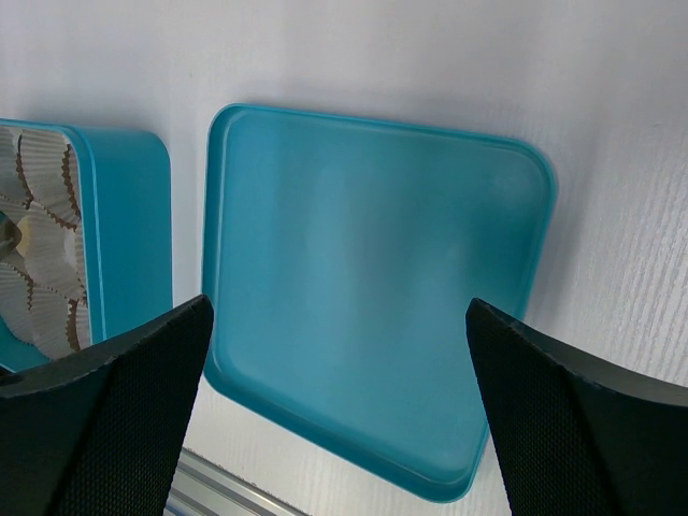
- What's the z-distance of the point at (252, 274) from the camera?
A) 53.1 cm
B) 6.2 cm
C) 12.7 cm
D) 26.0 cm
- D)
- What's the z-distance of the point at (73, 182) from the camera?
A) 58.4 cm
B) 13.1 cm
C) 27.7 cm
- C)
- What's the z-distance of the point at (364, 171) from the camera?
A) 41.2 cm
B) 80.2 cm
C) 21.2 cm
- C)
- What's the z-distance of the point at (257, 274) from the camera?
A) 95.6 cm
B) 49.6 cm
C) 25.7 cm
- C)
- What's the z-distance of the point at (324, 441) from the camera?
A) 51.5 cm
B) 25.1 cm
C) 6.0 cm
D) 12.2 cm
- B)
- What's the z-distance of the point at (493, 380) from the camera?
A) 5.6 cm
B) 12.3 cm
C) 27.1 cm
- B)
